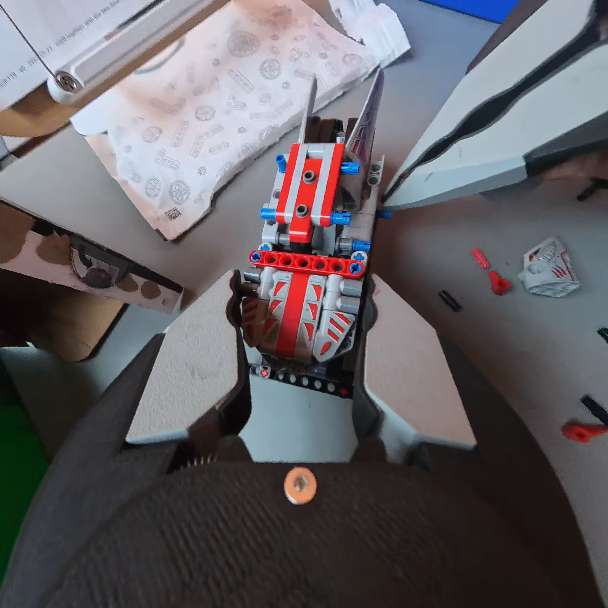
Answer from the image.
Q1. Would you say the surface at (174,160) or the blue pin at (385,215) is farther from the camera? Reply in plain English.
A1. The surface at (174,160) is the more distant one.

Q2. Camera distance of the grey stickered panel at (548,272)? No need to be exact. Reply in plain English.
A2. 6 inches or so.

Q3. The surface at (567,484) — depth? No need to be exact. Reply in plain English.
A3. Approximately 6 inches.

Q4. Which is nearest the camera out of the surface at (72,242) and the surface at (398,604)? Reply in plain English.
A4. It's the surface at (398,604).

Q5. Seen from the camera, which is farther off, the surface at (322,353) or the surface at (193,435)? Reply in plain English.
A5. The surface at (322,353) is further.

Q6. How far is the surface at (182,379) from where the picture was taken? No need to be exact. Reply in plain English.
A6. The depth is 3 inches.

